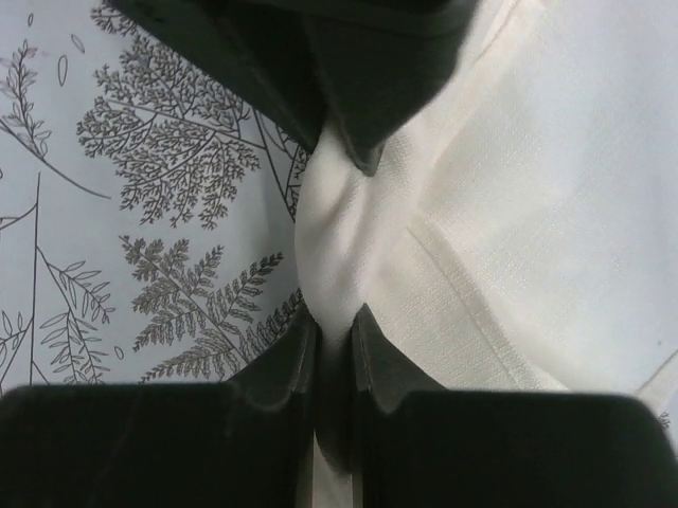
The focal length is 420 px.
Question: camera to the napkin at pixel column 509, row 191 distance pls
Report lengths in centimeters. Use a full sentence.
Answer: Judging by eye, the napkin at pixel column 509, row 191 is 15.6 cm from the camera.

Question: how far away is the surface at column 372, row 121 from the camera in this shot
Report lengths in centimeters. Use a full sentence.
Answer: The range from the camera to the surface at column 372, row 121 is 8.3 cm.

Question: The surface at column 88, row 427 to the surface at column 288, row 271, how far in centimeters? Use a full sentence.
Answer: The straight-line distance between the surface at column 88, row 427 and the surface at column 288, row 271 is 11.9 cm.

Question: Depth of the surface at column 68, row 376 from the viewer in centimeters? Use a full sentence.
Answer: The camera's distance to the surface at column 68, row 376 comes out to 14.5 cm.

Question: Which object has the greater depth, the surface at column 88, row 427 or the surface at column 38, row 68? Use a full sentence.
Answer: Between the surface at column 38, row 68 and the surface at column 88, row 427, the one that lies farther from the camera is the surface at column 38, row 68.

Question: Say the depth of the surface at column 578, row 214. Report lengths in centimeters. Use a full sentence.
Answer: Seen from the camera, the surface at column 578, row 214 lies at a depth of 16.3 cm.

